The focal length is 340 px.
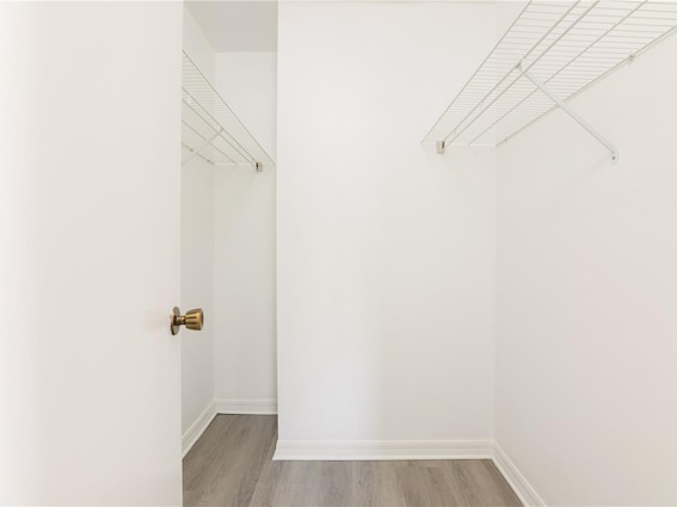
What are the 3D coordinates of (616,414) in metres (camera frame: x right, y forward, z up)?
(0.86, 1.05, -0.50)

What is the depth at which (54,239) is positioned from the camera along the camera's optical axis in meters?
0.42

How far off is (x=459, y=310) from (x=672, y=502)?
3.60ft

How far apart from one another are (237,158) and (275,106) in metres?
0.46

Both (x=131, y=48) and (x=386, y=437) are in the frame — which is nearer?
(x=131, y=48)

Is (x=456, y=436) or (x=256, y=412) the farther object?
(x=256, y=412)

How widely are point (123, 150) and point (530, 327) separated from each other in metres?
1.64

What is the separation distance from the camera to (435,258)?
74.9 inches

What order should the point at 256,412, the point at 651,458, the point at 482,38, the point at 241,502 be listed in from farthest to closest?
the point at 256,412 → the point at 482,38 → the point at 241,502 → the point at 651,458

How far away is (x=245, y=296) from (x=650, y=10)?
2.35 m

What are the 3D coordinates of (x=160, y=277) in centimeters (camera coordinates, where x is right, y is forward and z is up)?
(-36, 70, -5)

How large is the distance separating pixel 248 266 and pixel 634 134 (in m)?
2.13

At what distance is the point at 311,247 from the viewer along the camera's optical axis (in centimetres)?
191

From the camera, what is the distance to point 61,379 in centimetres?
43

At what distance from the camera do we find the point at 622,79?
3.41 ft

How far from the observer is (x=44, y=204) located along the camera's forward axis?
0.41 metres

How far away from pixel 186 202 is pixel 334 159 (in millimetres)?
895

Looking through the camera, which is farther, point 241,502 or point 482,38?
point 482,38

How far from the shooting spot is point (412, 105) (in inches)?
74.2

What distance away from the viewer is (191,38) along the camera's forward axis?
6.88ft

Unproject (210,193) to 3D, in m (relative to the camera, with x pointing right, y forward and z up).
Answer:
(-0.87, 2.35, 0.41)

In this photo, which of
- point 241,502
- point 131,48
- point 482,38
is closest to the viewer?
point 131,48

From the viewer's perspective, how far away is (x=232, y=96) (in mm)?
2437
